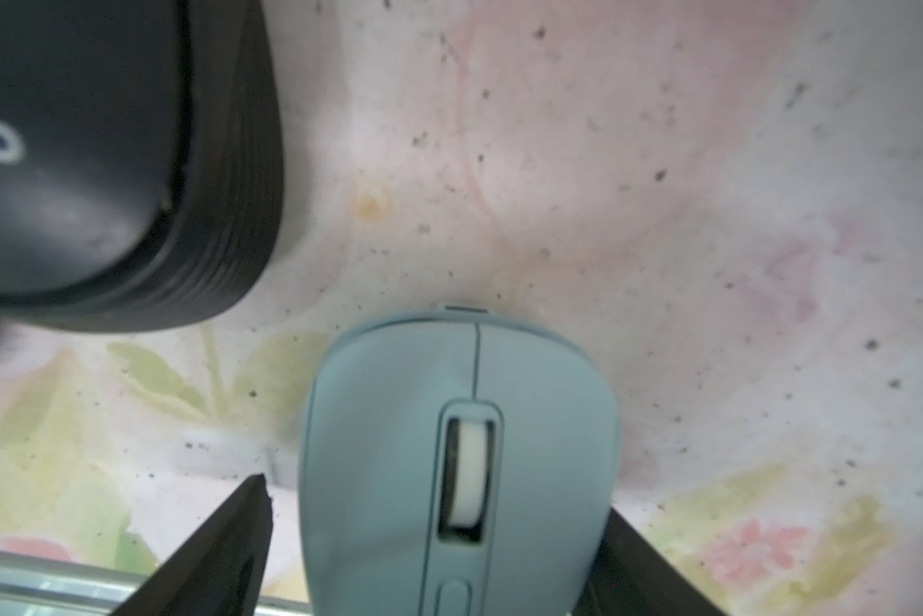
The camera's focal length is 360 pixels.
How far from the camera would you say the blue mouse at <462, 444> is? No need to be exact. About 0.06 meters
In the image from the wrist camera, what shift lines the gripper up on the blue mouse at <462, 444>? No need to be exact. Right by 0.01 meters, up by 0.04 meters
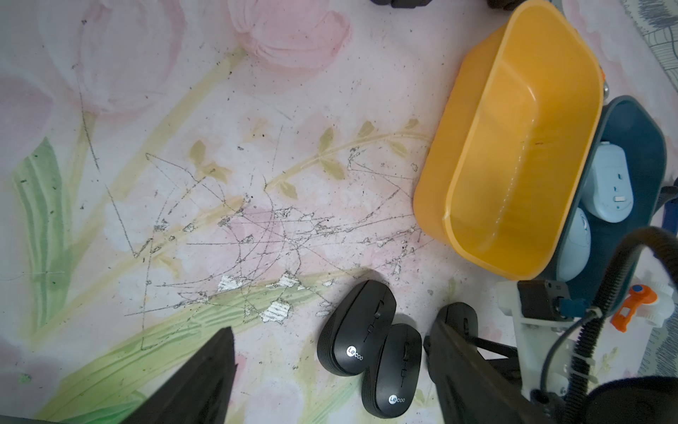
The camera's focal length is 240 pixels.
How far from the camera would you say the yellow plastic bin at <512, 142> is? No need to be exact. About 0.31 meters
In the image from the wrist camera, what shift lines the gripper up on the yellow plastic bin at <512, 142>? No need to be exact. Right by 0.23 meters, up by 0.02 meters
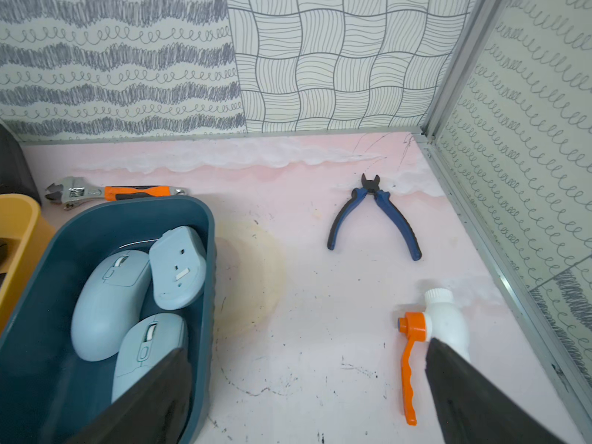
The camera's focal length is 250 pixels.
How far from the camera would you say the yellow plastic bin at <27, 232> is? No need to be exact. About 0.26 meters
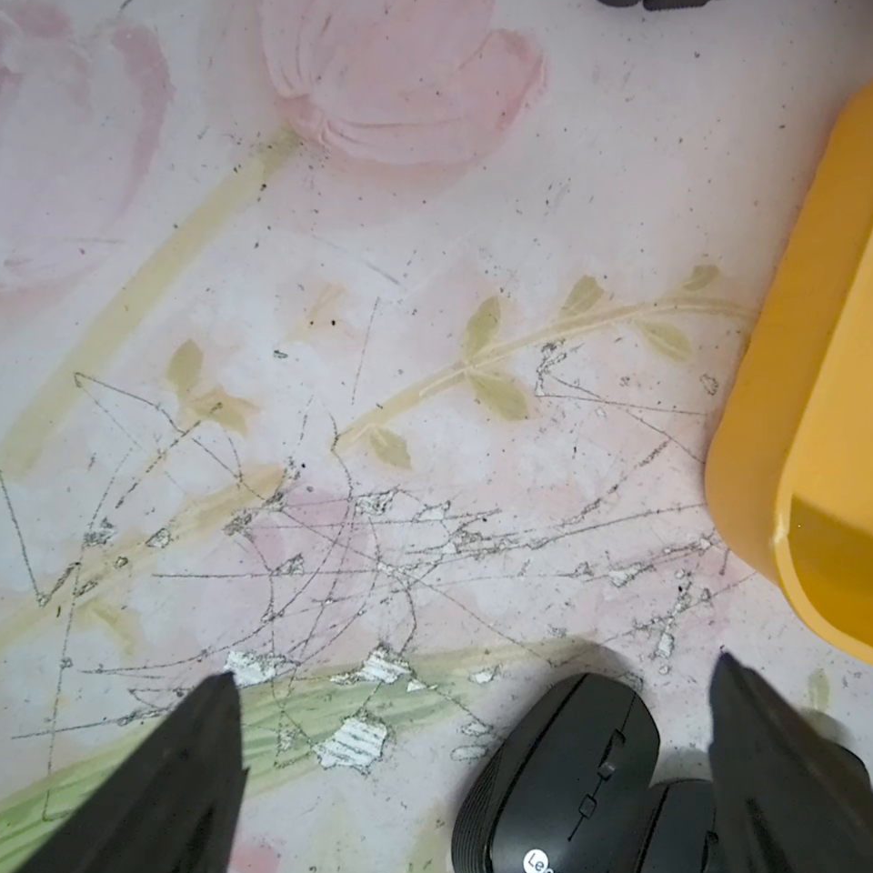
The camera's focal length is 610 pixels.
How far from the camera would you say the black mouse at <556, 798> is? No need to be exact. About 0.24 meters
